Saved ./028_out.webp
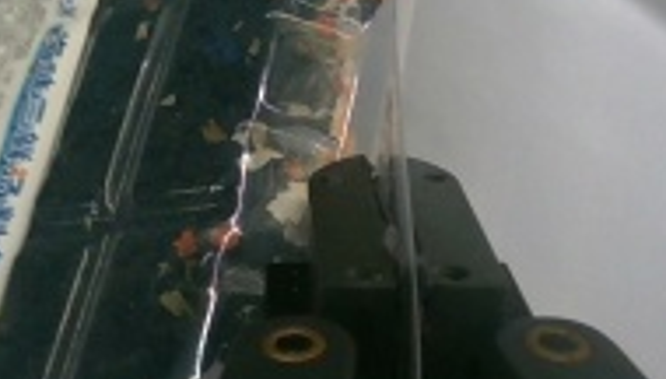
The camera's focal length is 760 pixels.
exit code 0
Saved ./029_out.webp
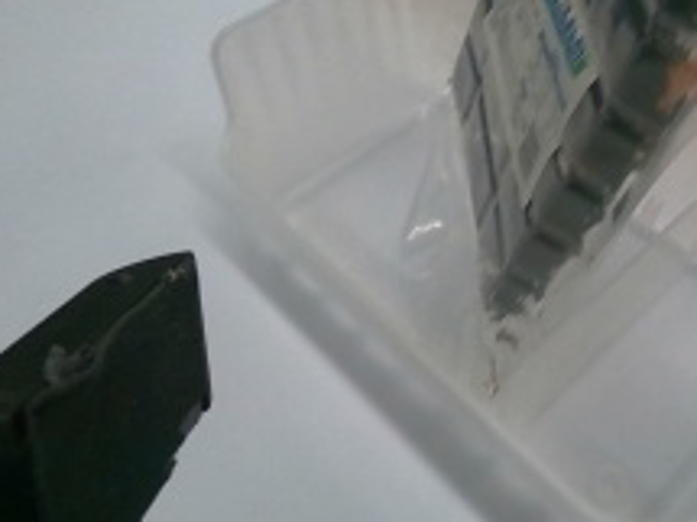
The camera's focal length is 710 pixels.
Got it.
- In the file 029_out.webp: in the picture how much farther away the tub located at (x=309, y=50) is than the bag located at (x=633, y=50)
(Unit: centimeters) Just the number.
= 15.0
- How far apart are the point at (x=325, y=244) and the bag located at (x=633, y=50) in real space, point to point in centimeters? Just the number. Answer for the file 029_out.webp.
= 19.1
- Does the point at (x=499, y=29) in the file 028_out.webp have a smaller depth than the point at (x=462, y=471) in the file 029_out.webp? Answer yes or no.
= yes
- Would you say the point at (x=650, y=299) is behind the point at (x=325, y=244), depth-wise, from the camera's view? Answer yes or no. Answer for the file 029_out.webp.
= no
